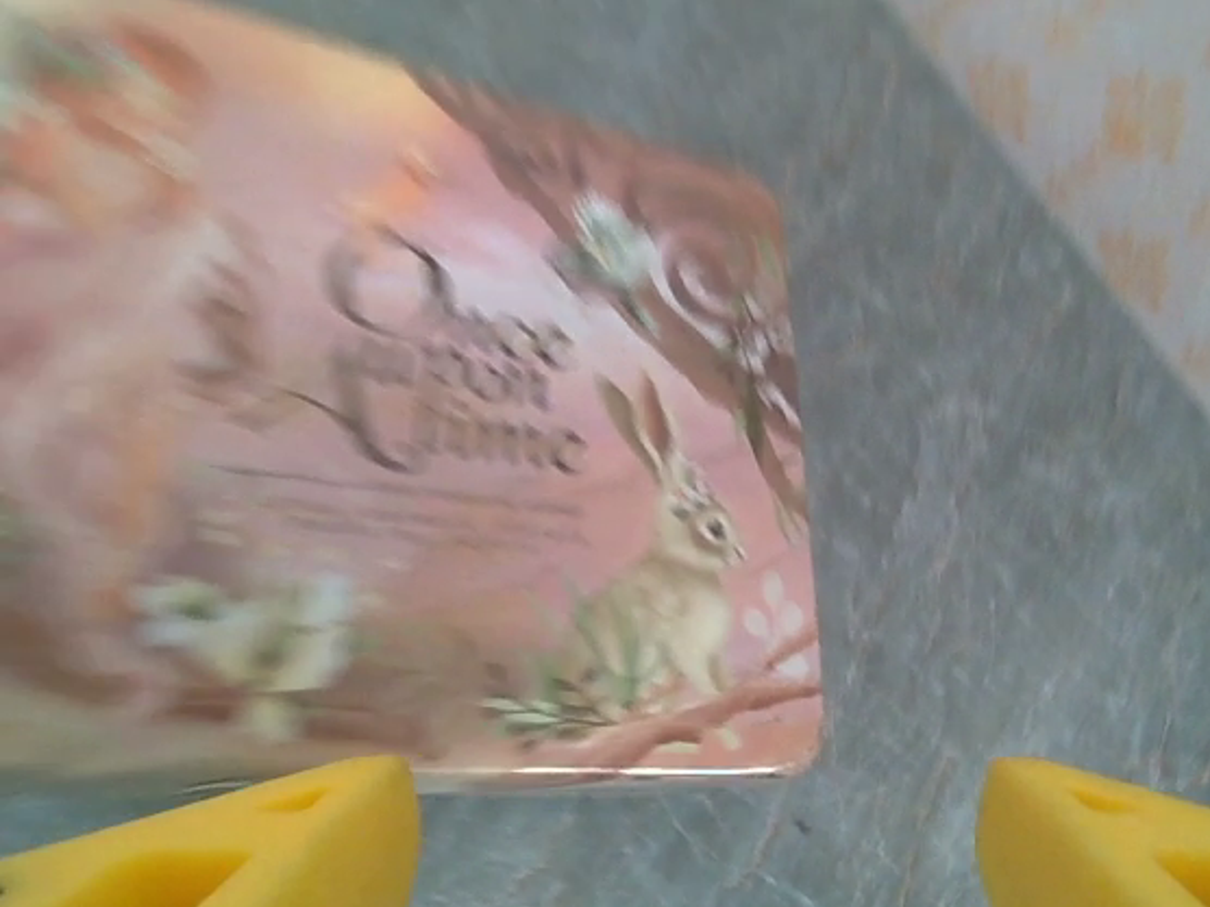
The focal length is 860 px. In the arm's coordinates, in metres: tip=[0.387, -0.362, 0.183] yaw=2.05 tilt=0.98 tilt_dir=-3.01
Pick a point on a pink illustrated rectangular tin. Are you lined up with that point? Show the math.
Pink illustrated rectangular tin: pixel (403, 429)
Where the gripper would land if lowered vertically: (499, 837)
Offset right in the picture ≈ -0.030 m
Offset up in the picture ≈ 0.082 m
Picture right, in the arm's axes = (cos(yaw), sin(yaw)) = (cos(2.05), sin(2.05)) = (-0.461, 0.887)
Picture up, in the arm's axes = (-sin(yaw), cos(yaw)) = (-0.887, -0.461)
Move = offset right * picture right + offset up * picture up = -0.030 * (-0.461, 0.887) + 0.082 * (-0.887, -0.461) = (-0.059, -0.064) m
Goal = tip + move = (0.387, -0.362) + (-0.059, -0.064) = (0.328, -0.426) m
Distance to move = sqrt((-0.059)^2 + (-0.064)^2) = 0.087 m
Lined up (within 0.02 m)? 0.087 >= 0.02, so no
